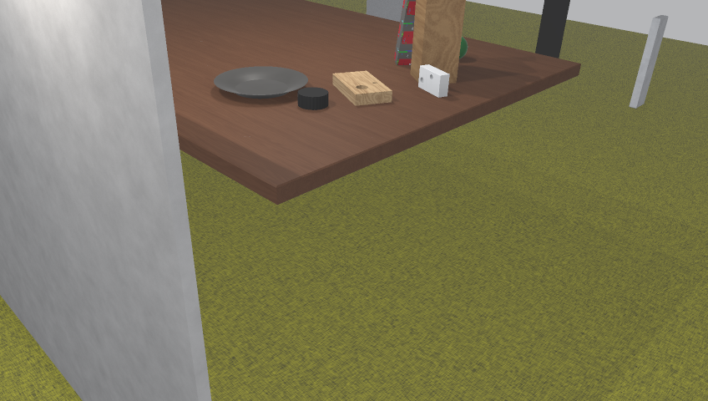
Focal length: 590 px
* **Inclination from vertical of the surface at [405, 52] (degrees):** 19°
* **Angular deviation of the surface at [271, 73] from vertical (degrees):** 67°
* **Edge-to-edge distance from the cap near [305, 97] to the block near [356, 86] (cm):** 4 cm
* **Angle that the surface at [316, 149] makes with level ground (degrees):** 0°
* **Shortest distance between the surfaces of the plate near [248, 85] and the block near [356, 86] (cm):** 5 cm
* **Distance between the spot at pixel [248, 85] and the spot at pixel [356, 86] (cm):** 22 cm
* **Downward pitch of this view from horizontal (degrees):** 29°
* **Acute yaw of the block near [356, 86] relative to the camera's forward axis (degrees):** 21°
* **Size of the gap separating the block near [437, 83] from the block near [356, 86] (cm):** 9 cm
